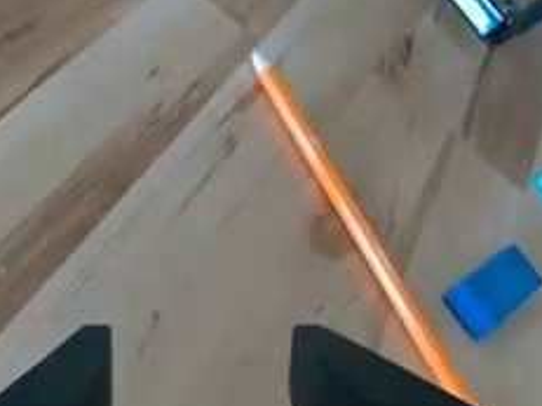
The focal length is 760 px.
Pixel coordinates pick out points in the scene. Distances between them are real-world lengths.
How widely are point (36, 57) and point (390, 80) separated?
17.0cm

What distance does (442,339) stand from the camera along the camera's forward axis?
28.6cm

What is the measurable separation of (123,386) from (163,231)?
0.184 feet

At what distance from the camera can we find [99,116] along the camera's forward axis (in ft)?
0.83

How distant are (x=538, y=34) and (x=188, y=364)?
33.0 centimetres

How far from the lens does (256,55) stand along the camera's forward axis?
12.17 inches

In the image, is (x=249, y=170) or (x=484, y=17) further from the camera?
(x=484, y=17)

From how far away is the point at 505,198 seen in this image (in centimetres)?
35.7

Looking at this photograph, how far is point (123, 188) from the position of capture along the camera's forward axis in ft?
0.80

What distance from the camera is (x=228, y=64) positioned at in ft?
1.00

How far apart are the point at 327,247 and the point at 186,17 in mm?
107

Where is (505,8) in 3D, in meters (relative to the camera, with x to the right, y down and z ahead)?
(0.122, -0.103, 0.432)

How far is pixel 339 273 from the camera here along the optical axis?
10.89 inches

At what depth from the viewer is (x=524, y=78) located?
1.400ft

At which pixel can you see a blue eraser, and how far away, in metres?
(493, 289), 0.304 metres

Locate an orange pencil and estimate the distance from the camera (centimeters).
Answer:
(341, 226), 28.9 centimeters

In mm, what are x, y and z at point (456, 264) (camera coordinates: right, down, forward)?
(71, 24, 314)

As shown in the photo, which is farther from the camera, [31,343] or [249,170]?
[249,170]

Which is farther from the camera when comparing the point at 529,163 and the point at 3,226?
the point at 529,163
